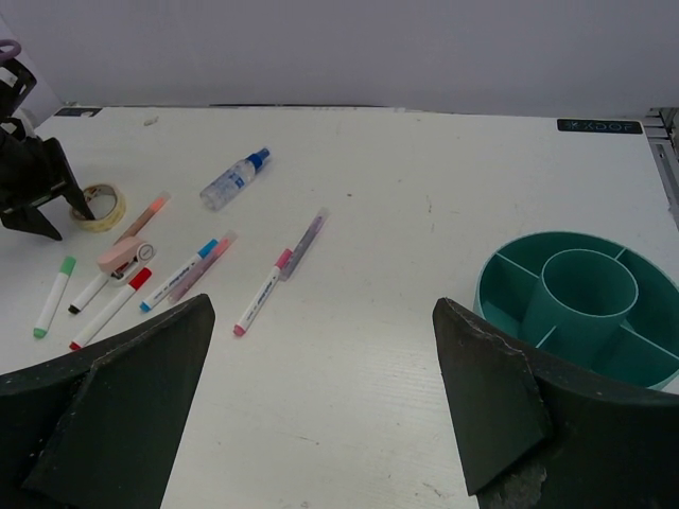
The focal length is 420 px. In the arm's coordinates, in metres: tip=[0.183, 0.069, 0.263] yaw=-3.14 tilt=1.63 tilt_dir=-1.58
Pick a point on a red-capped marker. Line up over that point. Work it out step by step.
Red-capped marker: pixel (88, 333)
Where the gripper would land: (377, 491)
Error right in the image: about -0.321 m
Error up in the image: about 0.168 m
Image right, in the arm's axes = (cos(yaw), sin(yaw)) = (cos(-3.14), sin(-3.14)) = (-1.000, -0.002)
Image up, in the arm's axes = (-sin(yaw), cos(yaw)) = (0.002, -1.000)
Move = error right * image right + error up * image up = -0.321 * (-1.000, -0.002) + 0.168 * (0.002, -1.000) = (0.321, -0.167) m
Goal = tip + move = (0.183, 0.069) + (0.321, -0.167) = (0.504, -0.098) m
Distance to move = sqrt(0.321^2 + (-0.167)^2) = 0.362 m
Lined up before moving (within 0.02 m)? 0.362 >= 0.02, so no
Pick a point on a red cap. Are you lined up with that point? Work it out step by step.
Red cap: pixel (144, 273)
Where the gripper would land: (377, 491)
Error right in the image: about -0.279 m
Error up in the image: about 0.251 m
Image right, in the arm's axes = (cos(yaw), sin(yaw)) = (cos(-3.14), sin(-3.14)) = (-1.000, -0.002)
Image up, in the arm's axes = (-sin(yaw), cos(yaw)) = (0.002, -1.000)
Move = error right * image right + error up * image up = -0.279 * (-1.000, -0.002) + 0.251 * (0.002, -1.000) = (0.280, -0.250) m
Goal = tip + move = (0.183, 0.069) + (0.280, -0.250) = (0.463, -0.181) m
Distance to move = sqrt(0.280^2 + (-0.250)^2) = 0.375 m
Lined up (within 0.02 m)? 0.375 >= 0.02, so no
